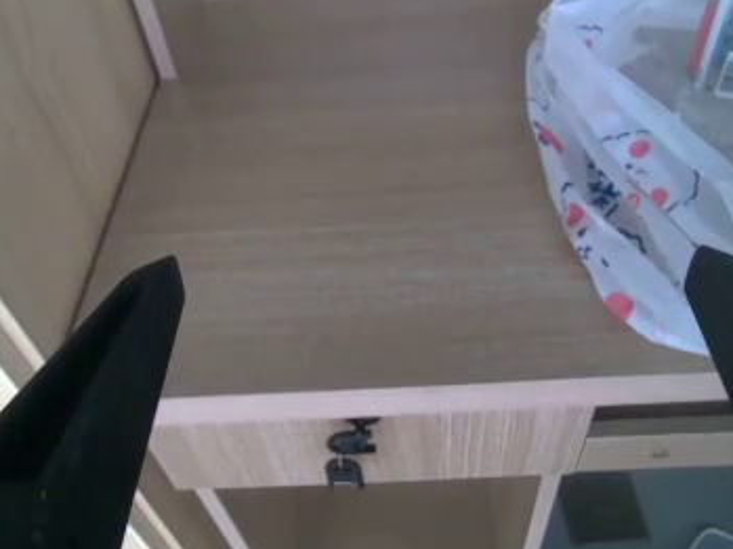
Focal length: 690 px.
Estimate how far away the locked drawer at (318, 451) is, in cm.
45.3
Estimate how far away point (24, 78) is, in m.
0.371
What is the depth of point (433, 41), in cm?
57.2
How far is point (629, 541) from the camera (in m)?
0.973
